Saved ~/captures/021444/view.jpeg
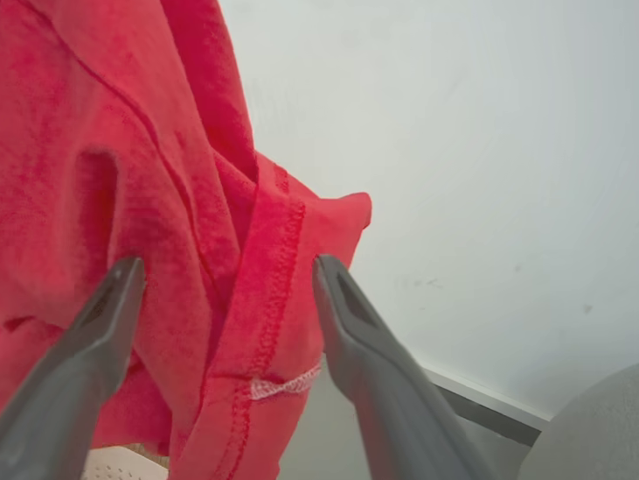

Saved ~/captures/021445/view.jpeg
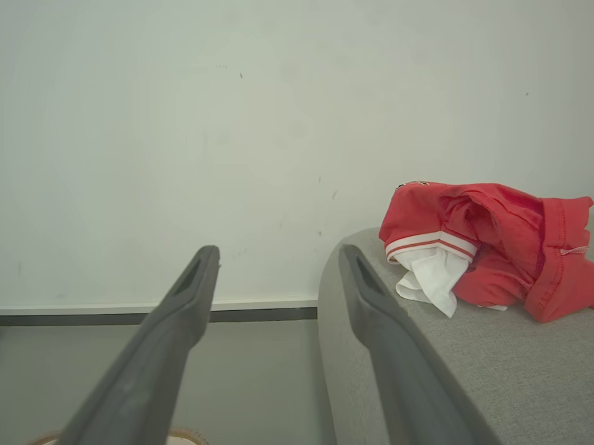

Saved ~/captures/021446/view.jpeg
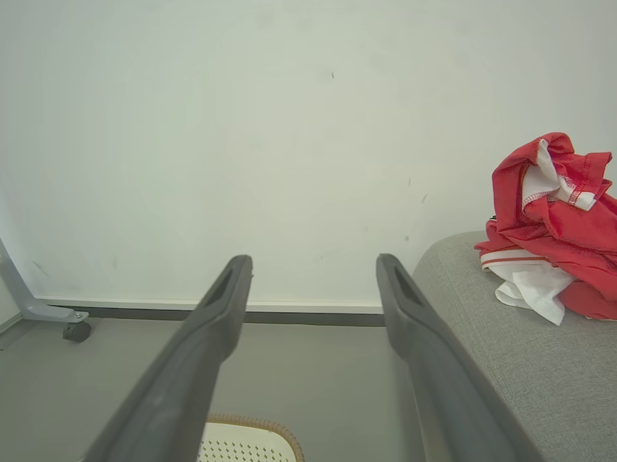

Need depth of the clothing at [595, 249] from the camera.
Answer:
26.3 cm
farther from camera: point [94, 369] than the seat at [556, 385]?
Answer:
Yes
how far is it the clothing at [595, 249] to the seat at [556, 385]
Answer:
13.0 cm
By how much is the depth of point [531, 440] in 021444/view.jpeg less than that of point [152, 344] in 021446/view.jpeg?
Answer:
15.2 cm
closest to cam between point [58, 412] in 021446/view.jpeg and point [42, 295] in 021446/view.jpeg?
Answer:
Point [58, 412] in 021446/view.jpeg
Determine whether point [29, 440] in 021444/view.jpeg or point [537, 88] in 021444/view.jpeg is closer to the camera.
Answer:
Point [29, 440] in 021444/view.jpeg
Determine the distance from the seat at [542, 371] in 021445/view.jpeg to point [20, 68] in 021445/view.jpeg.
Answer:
89.9 cm
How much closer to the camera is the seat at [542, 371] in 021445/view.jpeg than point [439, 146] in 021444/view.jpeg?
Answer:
31.6 cm
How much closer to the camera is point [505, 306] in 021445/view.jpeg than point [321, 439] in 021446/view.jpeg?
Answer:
23.4 cm
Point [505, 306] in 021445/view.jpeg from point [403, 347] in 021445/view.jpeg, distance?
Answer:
30.7 cm
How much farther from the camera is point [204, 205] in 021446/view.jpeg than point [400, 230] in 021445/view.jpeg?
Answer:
35.1 cm
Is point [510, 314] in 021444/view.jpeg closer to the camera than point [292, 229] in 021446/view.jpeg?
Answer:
Yes
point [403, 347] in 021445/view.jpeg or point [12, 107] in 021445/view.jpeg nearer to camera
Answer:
Point [403, 347] in 021445/view.jpeg
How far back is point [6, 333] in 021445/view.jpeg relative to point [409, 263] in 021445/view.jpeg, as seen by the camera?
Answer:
36.7 cm
